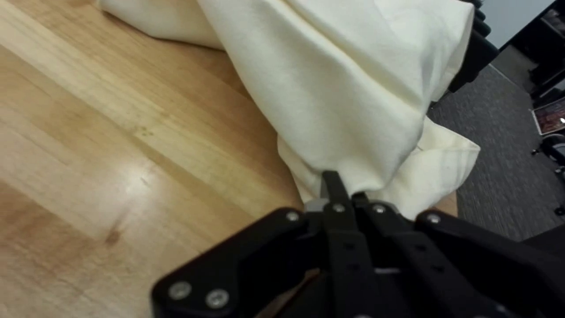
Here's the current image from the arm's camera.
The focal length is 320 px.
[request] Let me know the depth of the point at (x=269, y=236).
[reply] 10.6 cm
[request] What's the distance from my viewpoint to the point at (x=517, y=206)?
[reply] 194.1 cm
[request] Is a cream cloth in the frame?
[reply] yes
